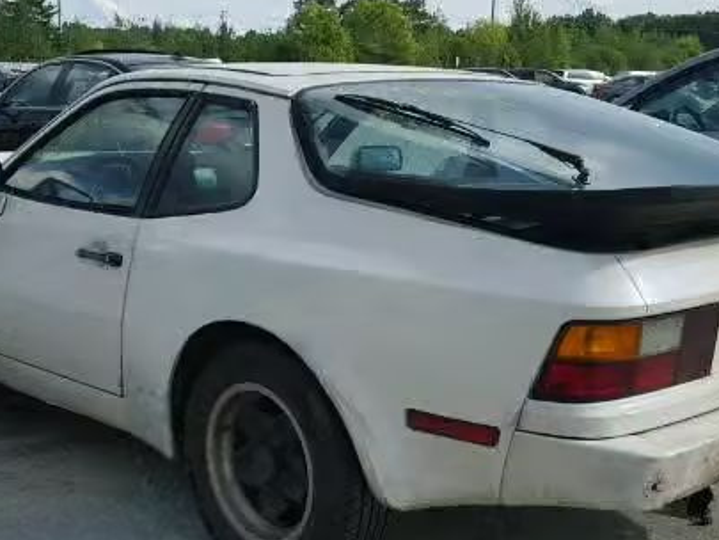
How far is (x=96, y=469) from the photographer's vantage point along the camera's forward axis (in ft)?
13.2

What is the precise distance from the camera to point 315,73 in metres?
3.61

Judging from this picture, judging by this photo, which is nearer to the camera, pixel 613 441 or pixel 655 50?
pixel 613 441

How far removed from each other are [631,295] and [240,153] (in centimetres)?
130

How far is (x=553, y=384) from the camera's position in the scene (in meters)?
2.57

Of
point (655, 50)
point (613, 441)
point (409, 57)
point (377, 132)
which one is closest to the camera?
point (613, 441)

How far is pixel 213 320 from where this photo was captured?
10.3ft

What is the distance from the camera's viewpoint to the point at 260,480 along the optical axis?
3192 mm

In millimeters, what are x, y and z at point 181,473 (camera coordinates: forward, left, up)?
(3965, 634, -726)

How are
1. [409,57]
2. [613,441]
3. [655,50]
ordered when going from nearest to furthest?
[613,441] < [409,57] < [655,50]

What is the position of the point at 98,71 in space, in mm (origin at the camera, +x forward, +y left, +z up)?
(9527, 2262, 1716)

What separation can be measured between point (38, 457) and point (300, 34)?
191 ft

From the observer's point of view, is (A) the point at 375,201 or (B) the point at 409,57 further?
(B) the point at 409,57

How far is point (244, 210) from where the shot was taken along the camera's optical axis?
10.4 feet

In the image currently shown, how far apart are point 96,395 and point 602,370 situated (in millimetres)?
1796

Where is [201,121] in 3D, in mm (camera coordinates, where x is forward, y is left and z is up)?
(3485, 500, 470)

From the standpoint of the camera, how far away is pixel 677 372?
2715 mm

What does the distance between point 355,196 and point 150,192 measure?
2.79 ft

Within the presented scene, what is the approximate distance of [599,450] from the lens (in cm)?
255

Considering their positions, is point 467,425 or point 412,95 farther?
point 412,95

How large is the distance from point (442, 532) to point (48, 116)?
23.8ft

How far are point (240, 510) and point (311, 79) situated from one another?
135 cm

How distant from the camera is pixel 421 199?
9.15ft
